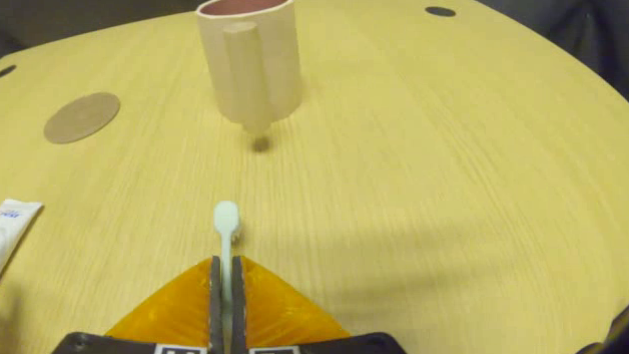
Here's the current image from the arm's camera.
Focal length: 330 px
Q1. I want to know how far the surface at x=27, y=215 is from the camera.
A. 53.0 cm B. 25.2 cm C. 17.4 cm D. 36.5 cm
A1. C.

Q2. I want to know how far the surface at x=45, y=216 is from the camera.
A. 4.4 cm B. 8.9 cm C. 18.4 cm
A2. C.

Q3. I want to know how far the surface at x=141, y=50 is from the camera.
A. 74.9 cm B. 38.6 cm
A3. B.

